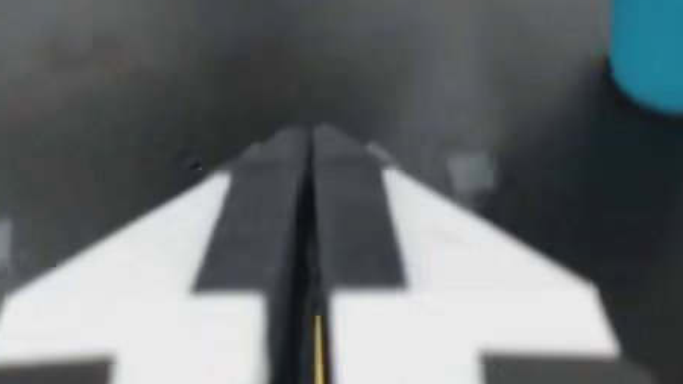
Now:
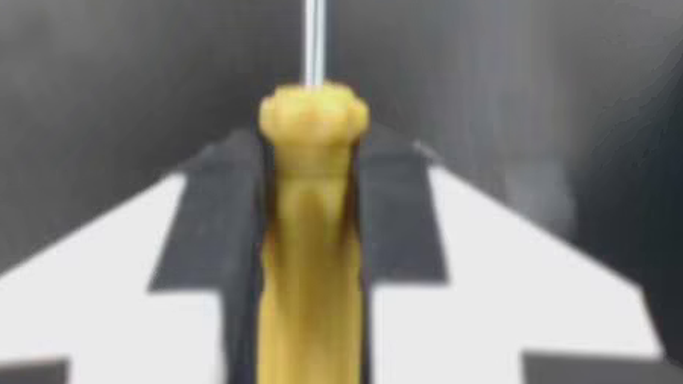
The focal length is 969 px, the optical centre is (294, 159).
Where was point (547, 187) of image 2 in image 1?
[481, 169]
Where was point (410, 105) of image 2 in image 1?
[385, 110]
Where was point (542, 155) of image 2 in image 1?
[479, 147]
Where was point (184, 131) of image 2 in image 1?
[220, 125]
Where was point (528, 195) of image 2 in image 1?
[468, 174]
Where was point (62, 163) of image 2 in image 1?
[131, 146]
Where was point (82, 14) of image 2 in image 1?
[144, 39]
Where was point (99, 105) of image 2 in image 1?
[157, 105]
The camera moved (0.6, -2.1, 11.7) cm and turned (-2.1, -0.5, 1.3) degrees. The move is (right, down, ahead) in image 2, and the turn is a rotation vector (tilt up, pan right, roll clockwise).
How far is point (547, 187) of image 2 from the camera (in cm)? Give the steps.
Match in image 1: (481, 169)
Lens distortion: small
With the camera's turn undone = (481, 169) rotated by (2.1, 0.5, -1.3) degrees = (490, 129)
Parallax in y = 129 − 187 = -58 px
Pixels from centre = 129 − 159 = -30 px
Depth = (focal length × move down − pixels from centre × move ahead) / parallax = (969 × (-2.1) − (-30) × 11.7) / (-58) = (-2034.9 − (-351)) / (-58) = -1683.9 / (-58) = 29.0 cm
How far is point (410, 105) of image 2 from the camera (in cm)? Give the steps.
Match in image 1: (385, 110)
Lens distortion: small
With the camera's turn undone = (385, 110) rotated by (2.1, 0.5, -1.3) degrees = (392, 72)
Parallax in y = 72 − 105 = -33 px
Pixels from centre = 72 − 159 = -87 px
Depth = (focal length × move down − pixels from centre × move ahead) / parallax = (969 × (-2.1) − (-87) × 11.7) / (-33) = (-2034.9 − (-1017.9)) / (-33) = -1017 / (-33) = 30.8 cm
